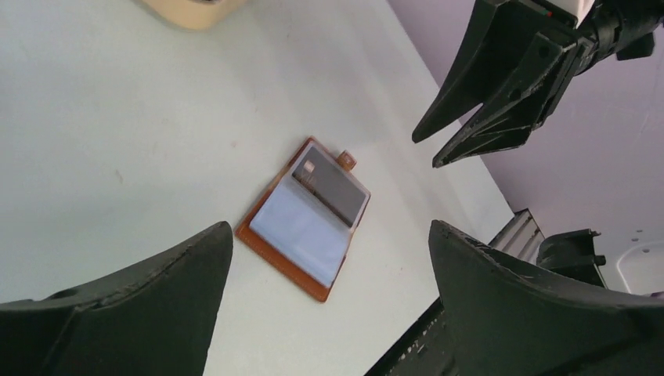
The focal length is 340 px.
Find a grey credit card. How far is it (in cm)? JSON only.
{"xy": [319, 174], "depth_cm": 35.8}
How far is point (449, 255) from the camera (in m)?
0.124
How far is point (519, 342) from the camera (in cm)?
7.8
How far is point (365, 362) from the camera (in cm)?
31.3
